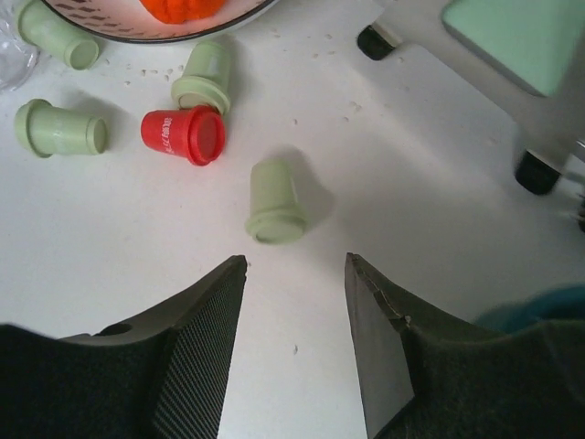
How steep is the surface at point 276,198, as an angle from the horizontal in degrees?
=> About 20 deg.
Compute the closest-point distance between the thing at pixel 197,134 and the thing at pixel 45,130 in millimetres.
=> About 28 millimeters.
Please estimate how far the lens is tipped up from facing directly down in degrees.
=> About 11 deg.
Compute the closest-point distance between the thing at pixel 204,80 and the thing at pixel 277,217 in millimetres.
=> About 41 millimeters.
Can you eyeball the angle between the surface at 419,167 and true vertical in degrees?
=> About 90 deg.
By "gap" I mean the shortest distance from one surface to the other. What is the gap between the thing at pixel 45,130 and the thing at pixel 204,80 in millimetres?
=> About 48 millimeters.
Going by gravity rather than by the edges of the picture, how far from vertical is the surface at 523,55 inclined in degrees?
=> About 19 deg.
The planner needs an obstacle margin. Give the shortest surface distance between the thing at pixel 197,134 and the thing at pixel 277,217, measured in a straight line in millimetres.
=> About 26 millimeters.
